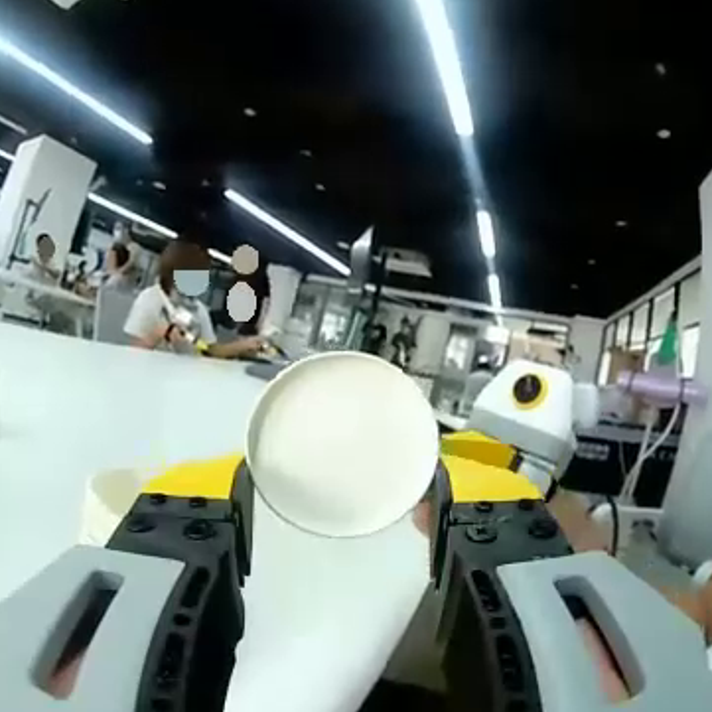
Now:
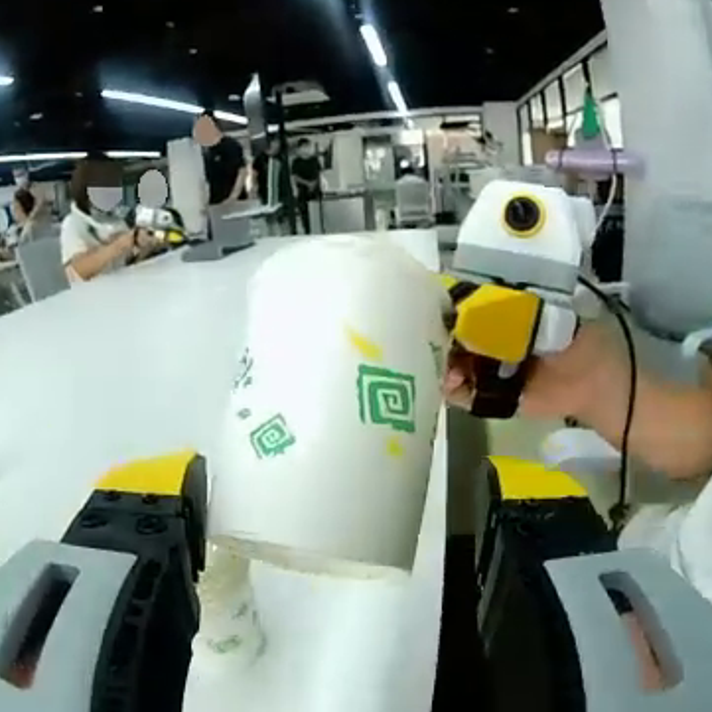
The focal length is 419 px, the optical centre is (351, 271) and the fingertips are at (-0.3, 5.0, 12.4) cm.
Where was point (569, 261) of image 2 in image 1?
[557, 435]
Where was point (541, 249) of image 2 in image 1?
[535, 421]
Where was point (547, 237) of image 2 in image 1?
[542, 411]
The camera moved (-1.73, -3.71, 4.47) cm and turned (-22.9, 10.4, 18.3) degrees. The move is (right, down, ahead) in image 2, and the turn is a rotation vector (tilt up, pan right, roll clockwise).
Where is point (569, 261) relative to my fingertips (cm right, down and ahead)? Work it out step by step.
Same point in image 1: (557, 435)
Lens distortion: too large to triangulate
Depth by eye ≈ 21.8 cm
Right of the camera ≈ 12.5 cm
Down from the camera ≈ -0.6 cm
Offset = (right, down, depth) - fingertips = (12.5, -0.6, 21.8) - (-0.3, 5.0, 12.4) = (12.8, -5.6, 9.4) cm
Between the fingers? no
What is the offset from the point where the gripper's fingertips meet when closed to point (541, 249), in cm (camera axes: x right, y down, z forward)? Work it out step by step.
Same point in image 1: (535, 421)
Lens distortion: too large to triangulate
Depth by eye ≈ 22.6 cm
Right of the camera ≈ 11.0 cm
Down from the camera ≈ -1.3 cm
Offset = (right, down, depth) - fingertips = (11.0, -1.3, 22.6) - (-0.3, 5.0, 12.4) = (11.3, -6.3, 10.2) cm
Between the fingers? no
